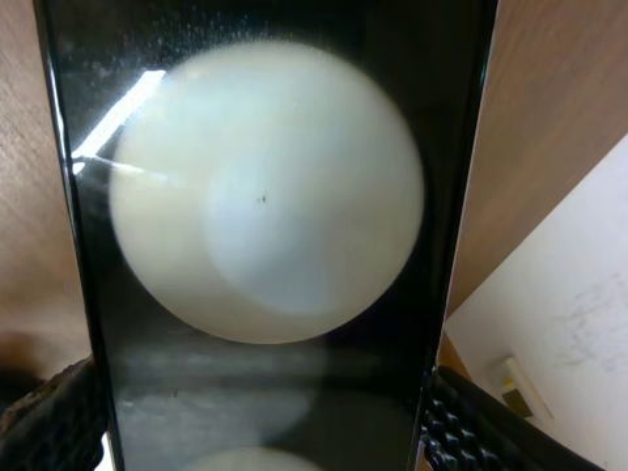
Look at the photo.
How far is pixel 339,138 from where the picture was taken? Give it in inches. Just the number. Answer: 2.9
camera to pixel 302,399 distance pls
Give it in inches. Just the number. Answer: 3.7
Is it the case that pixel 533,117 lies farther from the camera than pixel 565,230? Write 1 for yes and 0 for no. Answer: 0
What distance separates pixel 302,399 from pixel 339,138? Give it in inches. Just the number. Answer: 2.2
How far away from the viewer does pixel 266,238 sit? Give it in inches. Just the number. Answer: 3.1
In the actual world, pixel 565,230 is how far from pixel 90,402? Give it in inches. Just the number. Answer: 26.7
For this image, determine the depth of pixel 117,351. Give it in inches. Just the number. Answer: 3.3
